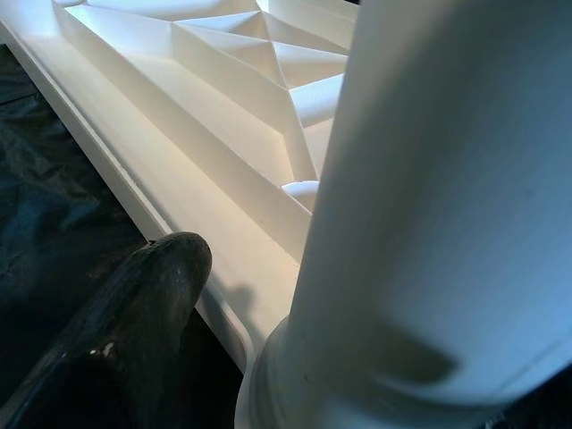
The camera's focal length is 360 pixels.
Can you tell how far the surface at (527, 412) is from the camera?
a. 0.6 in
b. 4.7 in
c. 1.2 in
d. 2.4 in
d
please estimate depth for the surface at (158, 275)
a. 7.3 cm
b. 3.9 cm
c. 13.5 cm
a
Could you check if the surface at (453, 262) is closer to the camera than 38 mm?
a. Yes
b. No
b
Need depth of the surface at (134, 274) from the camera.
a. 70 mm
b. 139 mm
a
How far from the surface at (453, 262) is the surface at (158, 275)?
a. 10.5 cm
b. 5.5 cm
b
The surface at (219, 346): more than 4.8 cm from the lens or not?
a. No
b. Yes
b
